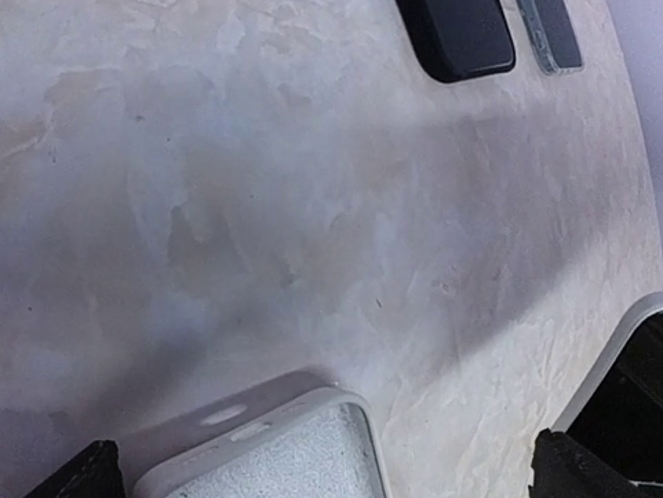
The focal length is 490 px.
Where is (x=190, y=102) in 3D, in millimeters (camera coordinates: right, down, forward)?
(-37, -38, 120)

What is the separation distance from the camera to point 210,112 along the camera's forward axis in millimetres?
123

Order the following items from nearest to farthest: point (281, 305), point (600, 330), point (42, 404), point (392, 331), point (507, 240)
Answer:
point (42, 404) → point (281, 305) → point (392, 331) → point (507, 240) → point (600, 330)

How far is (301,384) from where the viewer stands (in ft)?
0.448

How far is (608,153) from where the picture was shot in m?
0.352

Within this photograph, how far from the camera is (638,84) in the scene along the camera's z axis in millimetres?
498

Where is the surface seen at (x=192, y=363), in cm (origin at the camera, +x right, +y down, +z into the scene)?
(-3.4, 2.9, 11.6)

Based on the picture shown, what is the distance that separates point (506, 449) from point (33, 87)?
235 millimetres

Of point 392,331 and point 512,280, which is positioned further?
point 512,280

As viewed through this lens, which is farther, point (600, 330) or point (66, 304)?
point (600, 330)

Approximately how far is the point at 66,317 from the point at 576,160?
30.7cm

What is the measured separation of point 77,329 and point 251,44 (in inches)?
3.61

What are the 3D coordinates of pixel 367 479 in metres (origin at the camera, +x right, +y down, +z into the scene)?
(0.012, 0.077, 0.151)

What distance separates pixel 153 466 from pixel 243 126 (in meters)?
0.093

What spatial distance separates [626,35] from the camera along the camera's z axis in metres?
0.490

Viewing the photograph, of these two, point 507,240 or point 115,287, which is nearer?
point 115,287

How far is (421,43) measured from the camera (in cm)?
18.1

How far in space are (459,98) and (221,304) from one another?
142 millimetres

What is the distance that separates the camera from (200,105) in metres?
0.122

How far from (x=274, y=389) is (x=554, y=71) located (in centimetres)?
25.7

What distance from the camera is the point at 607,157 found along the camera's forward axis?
0.348 meters

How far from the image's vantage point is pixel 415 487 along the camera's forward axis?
167mm

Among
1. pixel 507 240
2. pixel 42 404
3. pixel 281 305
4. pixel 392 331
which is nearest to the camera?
pixel 42 404
